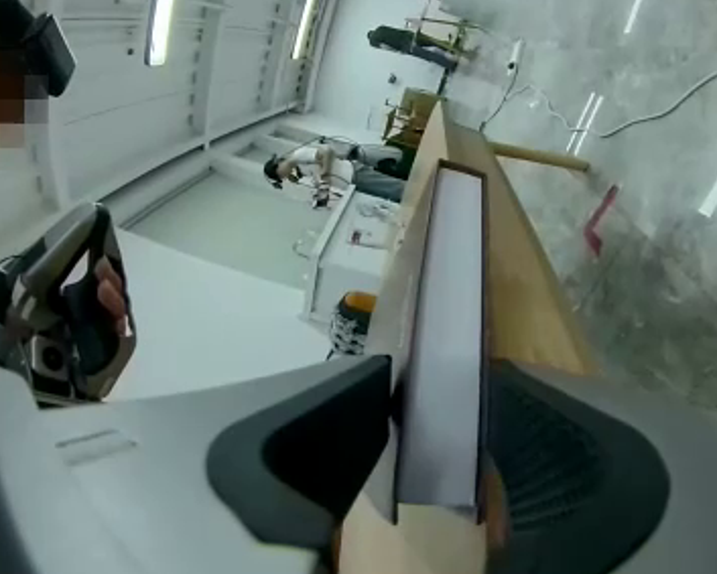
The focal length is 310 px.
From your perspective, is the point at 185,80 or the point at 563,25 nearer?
the point at 563,25

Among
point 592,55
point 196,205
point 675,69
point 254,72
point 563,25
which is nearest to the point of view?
point 675,69

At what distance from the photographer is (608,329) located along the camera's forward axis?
1.528ft

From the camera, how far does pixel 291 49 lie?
365.0 centimetres

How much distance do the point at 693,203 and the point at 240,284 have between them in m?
2.06

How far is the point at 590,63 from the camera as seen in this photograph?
1.816ft

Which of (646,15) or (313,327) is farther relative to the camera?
(313,327)

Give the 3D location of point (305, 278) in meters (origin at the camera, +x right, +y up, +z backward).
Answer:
(-0.385, 0.054, -2.330)

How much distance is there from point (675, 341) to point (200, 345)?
1800mm

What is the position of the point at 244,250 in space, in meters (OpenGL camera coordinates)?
(-0.880, 0.255, -2.417)

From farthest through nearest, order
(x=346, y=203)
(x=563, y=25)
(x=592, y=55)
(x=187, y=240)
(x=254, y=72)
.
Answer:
(x=254, y=72)
(x=187, y=240)
(x=346, y=203)
(x=563, y=25)
(x=592, y=55)

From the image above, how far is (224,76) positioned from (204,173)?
1.16m

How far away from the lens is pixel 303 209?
3021 mm

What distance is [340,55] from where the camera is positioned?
3848 millimetres

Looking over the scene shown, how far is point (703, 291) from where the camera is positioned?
0.883ft

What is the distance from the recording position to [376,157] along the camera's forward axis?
2152 mm

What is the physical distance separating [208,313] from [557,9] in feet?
7.50

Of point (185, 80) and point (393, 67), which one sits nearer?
point (185, 80)

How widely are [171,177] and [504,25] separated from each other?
3.07 metres

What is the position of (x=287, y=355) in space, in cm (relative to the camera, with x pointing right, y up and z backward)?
(-36.6, -35.5, -166.1)

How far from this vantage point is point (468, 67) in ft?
7.83

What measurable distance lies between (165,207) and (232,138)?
4.556 feet

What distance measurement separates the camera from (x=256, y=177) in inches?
121.50
